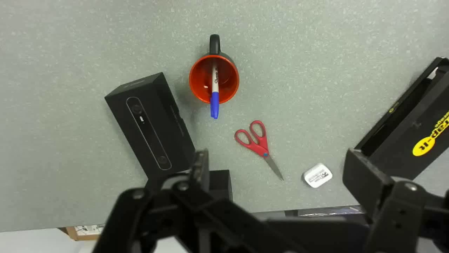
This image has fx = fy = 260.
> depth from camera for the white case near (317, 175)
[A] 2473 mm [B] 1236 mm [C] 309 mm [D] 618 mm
D
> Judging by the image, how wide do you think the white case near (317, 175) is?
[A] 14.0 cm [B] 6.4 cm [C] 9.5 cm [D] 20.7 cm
B
